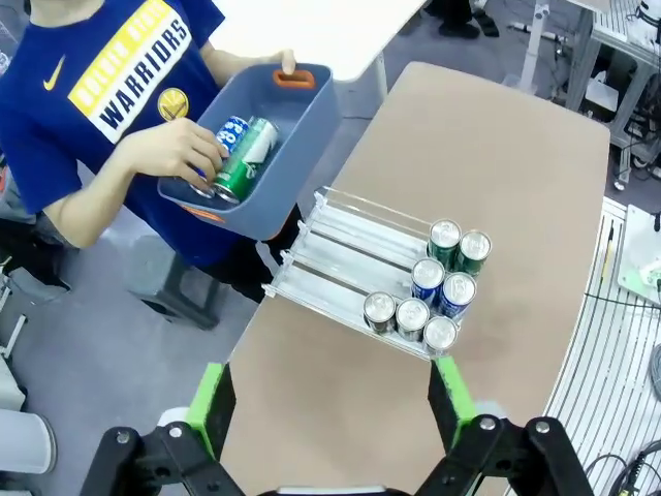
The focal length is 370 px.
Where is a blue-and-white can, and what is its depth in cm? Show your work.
Location: (428, 273)
Edges: (411, 274), (440, 286)
Apparent size = sqrt((440 - 411)^2 + (286 - 274)^2) = 31 px
Real size: about 4.9 cm
Depth = focal length * real size / apparent size = 370 * 4.9 / 31 = 58.5 cm
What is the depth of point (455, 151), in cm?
80.8
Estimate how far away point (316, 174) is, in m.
2.01
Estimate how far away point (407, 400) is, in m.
0.63
